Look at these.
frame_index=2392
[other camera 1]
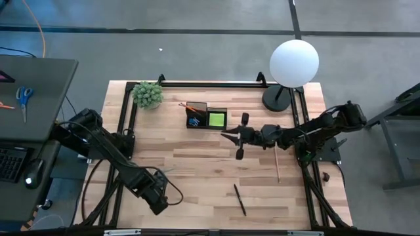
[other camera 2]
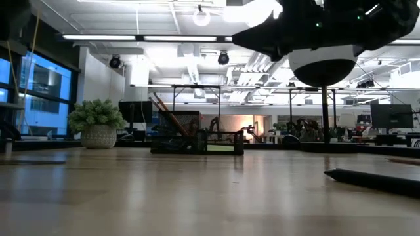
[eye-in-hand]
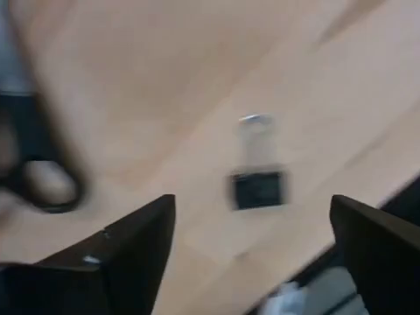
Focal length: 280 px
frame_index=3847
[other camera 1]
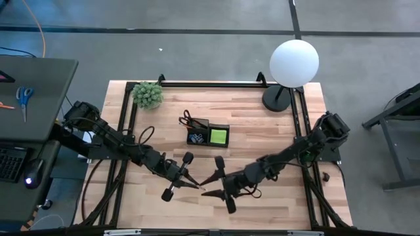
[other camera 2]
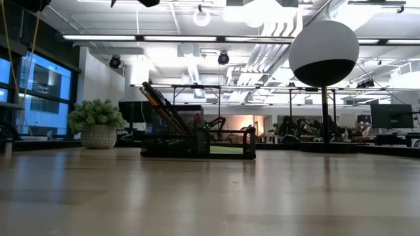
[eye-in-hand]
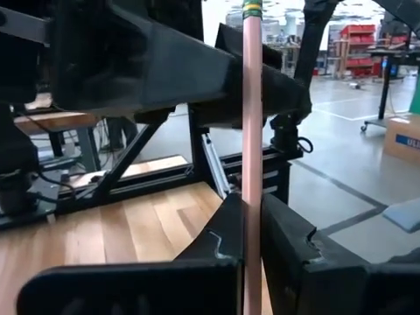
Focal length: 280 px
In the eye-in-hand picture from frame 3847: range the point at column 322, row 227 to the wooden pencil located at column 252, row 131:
75.8 inches.
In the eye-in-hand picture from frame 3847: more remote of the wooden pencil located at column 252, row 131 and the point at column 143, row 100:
The point at column 143, row 100.
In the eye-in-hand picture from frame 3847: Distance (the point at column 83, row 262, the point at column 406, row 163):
119.2 inches.
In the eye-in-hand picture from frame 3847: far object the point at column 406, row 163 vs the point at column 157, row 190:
The point at column 406, row 163.
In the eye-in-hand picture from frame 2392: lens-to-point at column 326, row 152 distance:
6.9 inches.
